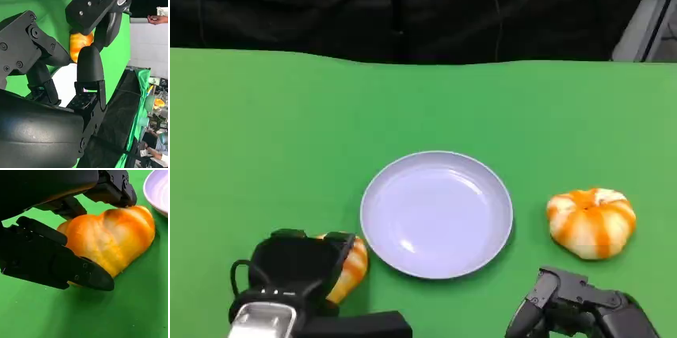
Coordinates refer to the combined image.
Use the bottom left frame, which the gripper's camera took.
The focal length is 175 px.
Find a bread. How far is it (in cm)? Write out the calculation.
Position in the image: (110, 236)
Edges: (100, 214), (128, 265)
Apparent size = √((128 - 100)² + (265 - 214)²) = 58 px
Real size ≈ 5.0 cm
Depth = focal length × real size / apparent size = 175 × 5.0 / 58 = 15.1 cm
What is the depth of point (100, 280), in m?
0.12
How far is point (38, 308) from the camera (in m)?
0.16
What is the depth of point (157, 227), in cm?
18.1
